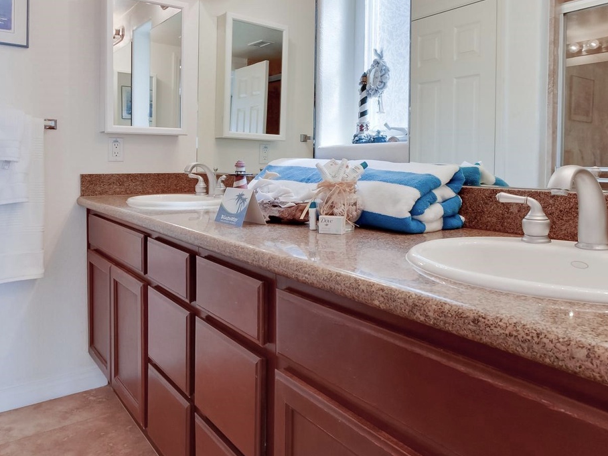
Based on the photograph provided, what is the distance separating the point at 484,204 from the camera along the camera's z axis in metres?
1.21

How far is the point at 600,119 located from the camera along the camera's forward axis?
96 cm

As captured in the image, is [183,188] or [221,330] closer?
[221,330]

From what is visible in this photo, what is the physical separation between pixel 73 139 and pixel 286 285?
5.92 feet

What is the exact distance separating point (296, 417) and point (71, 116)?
76.7 inches

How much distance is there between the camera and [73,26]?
88.6 inches

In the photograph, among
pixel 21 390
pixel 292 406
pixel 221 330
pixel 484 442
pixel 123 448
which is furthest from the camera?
pixel 21 390

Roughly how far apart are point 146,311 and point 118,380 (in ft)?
1.70

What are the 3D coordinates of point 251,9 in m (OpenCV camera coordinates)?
(-0.24, -1.01, 2.15)

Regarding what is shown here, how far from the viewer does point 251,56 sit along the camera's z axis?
218cm

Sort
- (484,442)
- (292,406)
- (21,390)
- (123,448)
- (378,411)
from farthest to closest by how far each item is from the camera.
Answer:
(21,390), (123,448), (292,406), (378,411), (484,442)

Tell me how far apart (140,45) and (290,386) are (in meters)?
2.04

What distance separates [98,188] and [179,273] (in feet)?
4.16

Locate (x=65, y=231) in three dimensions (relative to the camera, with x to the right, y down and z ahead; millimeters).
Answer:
(-1096, 2, 2352)

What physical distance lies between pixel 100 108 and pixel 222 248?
5.30 ft

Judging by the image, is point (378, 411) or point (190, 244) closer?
point (378, 411)

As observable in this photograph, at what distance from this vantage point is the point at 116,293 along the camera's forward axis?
6.37 feet

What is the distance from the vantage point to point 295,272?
33.2 inches

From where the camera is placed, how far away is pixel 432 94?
4.48 ft

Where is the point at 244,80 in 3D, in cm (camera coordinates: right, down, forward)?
(-27, -70, 223)

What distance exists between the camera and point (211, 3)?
2.43 meters

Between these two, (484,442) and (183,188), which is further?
(183,188)

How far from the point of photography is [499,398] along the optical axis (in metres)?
0.55
